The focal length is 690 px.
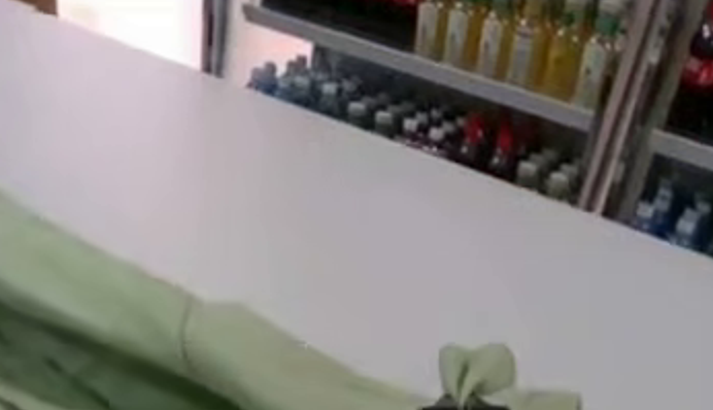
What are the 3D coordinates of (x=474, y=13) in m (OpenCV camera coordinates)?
(0.241, -0.380, 1.384)

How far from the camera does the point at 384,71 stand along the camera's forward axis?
179.6cm

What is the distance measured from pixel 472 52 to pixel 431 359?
43.67 inches

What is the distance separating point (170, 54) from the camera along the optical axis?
2.79 m

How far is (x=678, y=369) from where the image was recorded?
16.11 inches

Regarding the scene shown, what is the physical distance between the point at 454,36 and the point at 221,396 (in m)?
1.19

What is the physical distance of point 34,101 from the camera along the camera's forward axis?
698 mm

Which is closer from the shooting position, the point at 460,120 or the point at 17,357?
the point at 17,357

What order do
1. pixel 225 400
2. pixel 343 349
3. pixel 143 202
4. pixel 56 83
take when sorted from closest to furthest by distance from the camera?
pixel 225 400 < pixel 343 349 < pixel 143 202 < pixel 56 83

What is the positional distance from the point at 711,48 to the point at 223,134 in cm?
89.9

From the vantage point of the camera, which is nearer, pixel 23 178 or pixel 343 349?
pixel 343 349

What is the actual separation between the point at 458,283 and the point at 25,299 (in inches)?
10.32

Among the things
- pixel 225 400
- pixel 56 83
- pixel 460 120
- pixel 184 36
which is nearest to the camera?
pixel 225 400

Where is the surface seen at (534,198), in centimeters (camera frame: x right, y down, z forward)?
(16.9, -0.6, 63.2)

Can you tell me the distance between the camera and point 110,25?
2942 mm

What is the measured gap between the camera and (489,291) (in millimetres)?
468

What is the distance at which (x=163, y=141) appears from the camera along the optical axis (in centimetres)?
64.8

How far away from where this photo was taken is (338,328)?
1.340 feet

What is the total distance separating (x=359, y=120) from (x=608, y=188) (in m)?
0.61

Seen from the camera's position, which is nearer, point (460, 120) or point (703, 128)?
point (703, 128)

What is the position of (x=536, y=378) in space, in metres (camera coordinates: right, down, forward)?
(0.106, 0.101, 0.384)

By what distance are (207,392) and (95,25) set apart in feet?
9.62

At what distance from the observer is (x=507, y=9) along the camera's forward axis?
1347 mm
